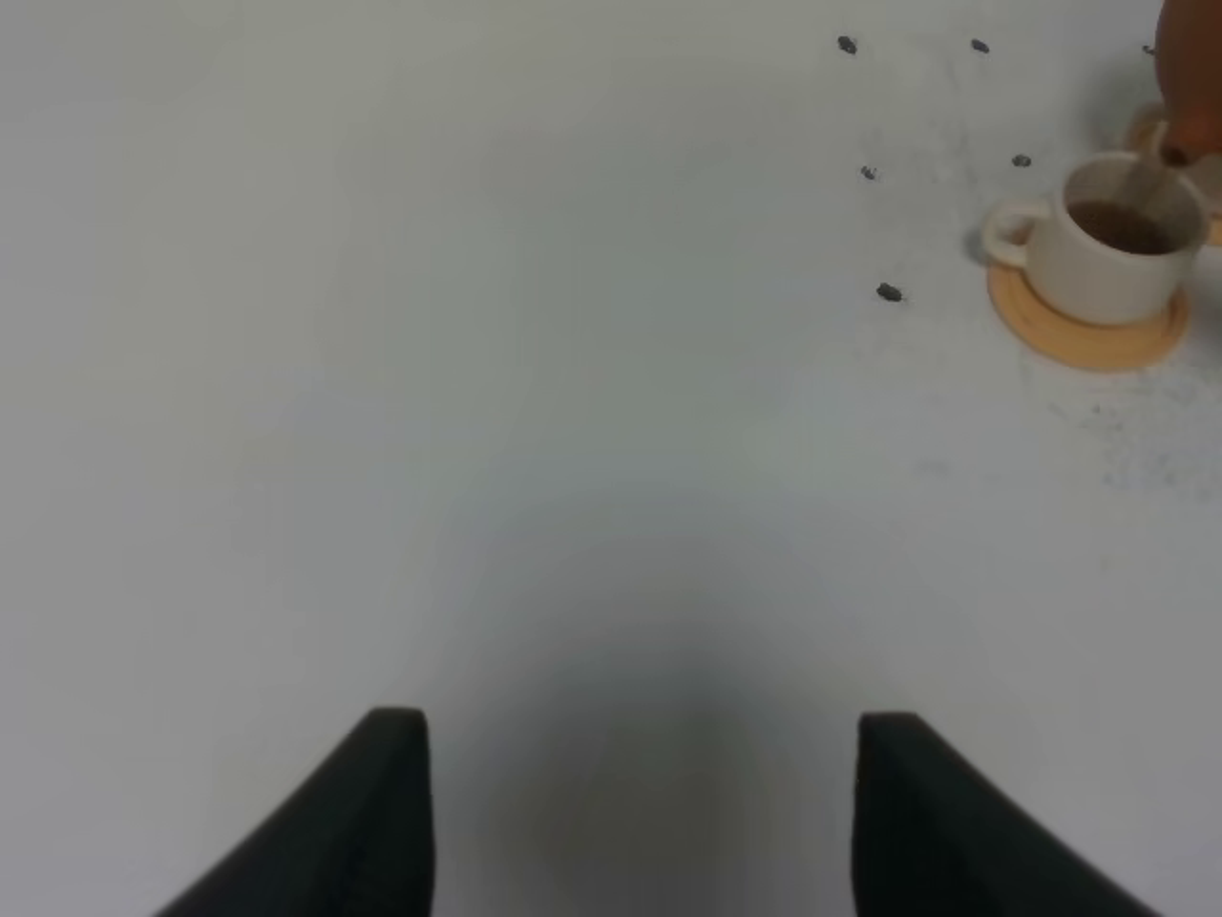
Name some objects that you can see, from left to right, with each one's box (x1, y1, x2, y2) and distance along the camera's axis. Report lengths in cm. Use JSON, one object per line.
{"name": "white ceramic cup", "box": [981, 153, 1209, 325], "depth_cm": 41.0}
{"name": "round wooden coaster", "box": [987, 264, 1190, 371], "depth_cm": 42.7}

